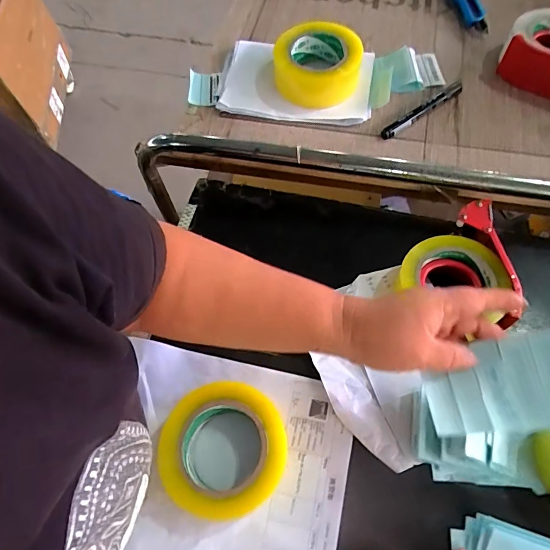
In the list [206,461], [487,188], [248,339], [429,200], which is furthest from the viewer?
[429,200]

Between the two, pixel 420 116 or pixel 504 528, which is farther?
pixel 420 116

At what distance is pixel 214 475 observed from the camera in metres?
0.422

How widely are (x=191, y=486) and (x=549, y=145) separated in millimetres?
592

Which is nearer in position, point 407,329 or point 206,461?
point 407,329

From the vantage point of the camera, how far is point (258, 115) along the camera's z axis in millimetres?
594

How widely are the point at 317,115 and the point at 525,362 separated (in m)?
0.420

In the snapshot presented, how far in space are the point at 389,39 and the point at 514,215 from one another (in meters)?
0.408

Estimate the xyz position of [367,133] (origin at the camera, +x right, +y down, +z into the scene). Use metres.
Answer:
(0.129, -0.197, 0.573)

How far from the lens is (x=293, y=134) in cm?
58.2

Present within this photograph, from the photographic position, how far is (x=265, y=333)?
13.22 inches

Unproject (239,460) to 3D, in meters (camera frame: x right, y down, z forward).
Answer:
(-0.037, 0.191, 0.424)

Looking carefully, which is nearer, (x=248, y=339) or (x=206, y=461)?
(x=248, y=339)

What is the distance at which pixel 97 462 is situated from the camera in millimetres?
223

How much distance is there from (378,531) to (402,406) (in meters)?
0.120

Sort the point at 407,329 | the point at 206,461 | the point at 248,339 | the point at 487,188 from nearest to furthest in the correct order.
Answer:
1. the point at 407,329
2. the point at 248,339
3. the point at 206,461
4. the point at 487,188

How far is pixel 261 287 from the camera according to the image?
0.334 meters

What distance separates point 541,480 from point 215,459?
0.321 m

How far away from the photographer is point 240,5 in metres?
0.716

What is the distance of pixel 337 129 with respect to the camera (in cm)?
58.1

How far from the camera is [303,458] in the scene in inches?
16.45

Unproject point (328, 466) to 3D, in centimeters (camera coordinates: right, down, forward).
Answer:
(5.3, 19.2, 41.3)

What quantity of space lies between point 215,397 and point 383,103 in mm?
466
